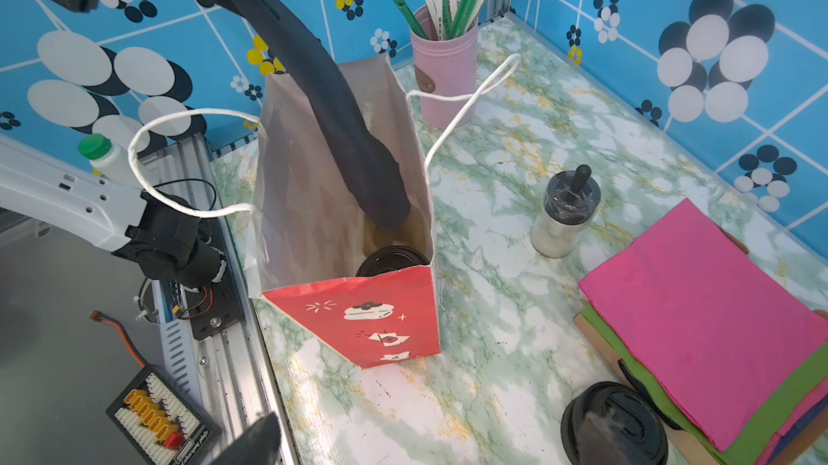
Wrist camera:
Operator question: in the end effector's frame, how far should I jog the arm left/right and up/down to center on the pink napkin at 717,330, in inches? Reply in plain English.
In the gripper's own frame, pointing the fingers straight at the pink napkin at 717,330 calls for a shift of 12.8 inches to the right and 6.2 inches down.

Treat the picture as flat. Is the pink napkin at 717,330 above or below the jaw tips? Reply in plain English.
In the picture, the pink napkin at 717,330 is above the jaw tips.

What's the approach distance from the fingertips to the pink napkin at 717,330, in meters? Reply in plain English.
Counting only the direction the gripper points, the pink napkin at 717,330 is ahead of the jaw tips by 0.222 meters.

